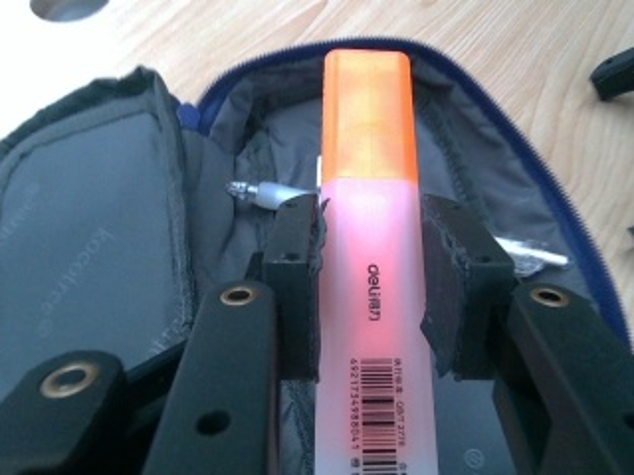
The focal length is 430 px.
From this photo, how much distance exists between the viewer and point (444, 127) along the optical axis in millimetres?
206

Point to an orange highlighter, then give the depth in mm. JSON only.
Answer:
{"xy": [371, 196], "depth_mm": 94}

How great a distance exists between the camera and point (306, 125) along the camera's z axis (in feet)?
0.725

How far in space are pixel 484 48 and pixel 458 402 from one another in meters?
0.210

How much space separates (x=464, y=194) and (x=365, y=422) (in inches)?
5.54

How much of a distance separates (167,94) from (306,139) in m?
0.067

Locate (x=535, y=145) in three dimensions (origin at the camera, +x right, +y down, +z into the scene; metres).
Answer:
(0.118, -0.050, 0.223)

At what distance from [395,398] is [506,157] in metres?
0.149

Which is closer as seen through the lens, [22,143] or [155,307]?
[155,307]

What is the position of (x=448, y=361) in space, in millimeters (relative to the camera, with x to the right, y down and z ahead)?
(25, 24, 81)

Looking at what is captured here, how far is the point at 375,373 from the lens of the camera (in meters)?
0.082

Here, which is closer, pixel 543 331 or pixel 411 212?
pixel 543 331

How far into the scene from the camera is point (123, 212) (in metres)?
0.172

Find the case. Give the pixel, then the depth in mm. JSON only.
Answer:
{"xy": [72, 258], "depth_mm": 171}

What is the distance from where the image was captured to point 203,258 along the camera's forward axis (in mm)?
171

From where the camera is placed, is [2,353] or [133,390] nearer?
[133,390]

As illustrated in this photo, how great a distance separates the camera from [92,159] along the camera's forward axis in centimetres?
18.6

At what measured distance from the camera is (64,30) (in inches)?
10.64

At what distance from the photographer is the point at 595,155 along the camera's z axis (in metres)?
0.220
